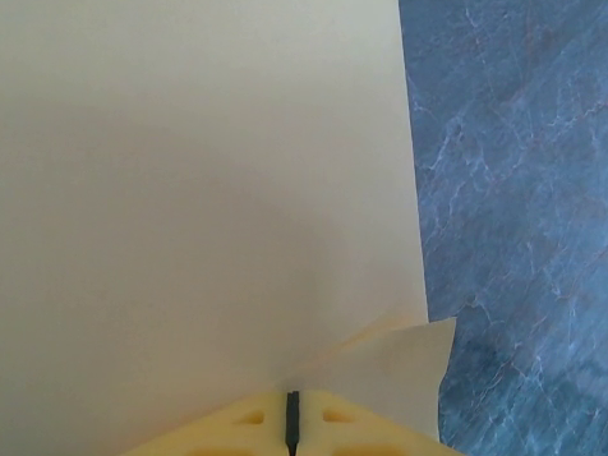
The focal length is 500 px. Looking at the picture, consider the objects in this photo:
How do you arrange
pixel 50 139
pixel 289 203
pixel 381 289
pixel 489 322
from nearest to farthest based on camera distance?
pixel 50 139 < pixel 289 203 < pixel 381 289 < pixel 489 322

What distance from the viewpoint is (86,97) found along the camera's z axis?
61 millimetres

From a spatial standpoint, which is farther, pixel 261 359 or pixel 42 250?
pixel 261 359

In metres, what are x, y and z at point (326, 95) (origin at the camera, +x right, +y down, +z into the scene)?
(0.004, -0.023, 0.085)

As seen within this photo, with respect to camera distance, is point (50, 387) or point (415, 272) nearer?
point (50, 387)

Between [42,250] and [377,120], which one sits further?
[377,120]

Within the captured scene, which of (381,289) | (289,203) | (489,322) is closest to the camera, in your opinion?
(289,203)

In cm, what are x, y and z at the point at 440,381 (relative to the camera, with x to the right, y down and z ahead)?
(3.5, 3.9, 13.0)

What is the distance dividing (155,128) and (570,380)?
18.5 cm

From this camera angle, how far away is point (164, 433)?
0.08m

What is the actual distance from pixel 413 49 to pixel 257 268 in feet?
0.17

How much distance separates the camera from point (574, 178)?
155 mm

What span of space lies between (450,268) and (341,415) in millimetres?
54

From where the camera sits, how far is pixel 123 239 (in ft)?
0.22

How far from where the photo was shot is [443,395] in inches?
5.21

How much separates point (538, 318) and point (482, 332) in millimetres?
33

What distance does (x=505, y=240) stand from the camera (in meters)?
0.14

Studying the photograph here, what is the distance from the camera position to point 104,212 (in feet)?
0.21

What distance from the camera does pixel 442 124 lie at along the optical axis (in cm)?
10.8

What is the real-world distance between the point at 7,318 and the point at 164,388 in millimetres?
26

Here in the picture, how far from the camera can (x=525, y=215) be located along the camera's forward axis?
0.459 feet

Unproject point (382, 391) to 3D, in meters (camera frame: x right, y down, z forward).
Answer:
(0.018, 0.037, 0.114)

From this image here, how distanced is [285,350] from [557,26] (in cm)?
10.7
